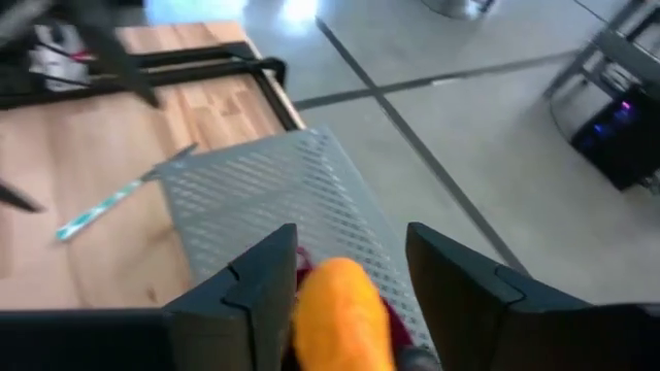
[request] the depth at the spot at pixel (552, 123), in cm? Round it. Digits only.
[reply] 239
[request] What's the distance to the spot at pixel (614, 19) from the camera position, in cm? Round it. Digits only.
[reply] 212
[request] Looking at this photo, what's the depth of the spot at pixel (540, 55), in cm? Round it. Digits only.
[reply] 297
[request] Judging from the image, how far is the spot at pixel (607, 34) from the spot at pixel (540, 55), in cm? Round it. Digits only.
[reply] 85
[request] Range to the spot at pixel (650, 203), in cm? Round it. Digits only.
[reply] 211
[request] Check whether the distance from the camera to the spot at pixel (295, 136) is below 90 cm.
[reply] Yes
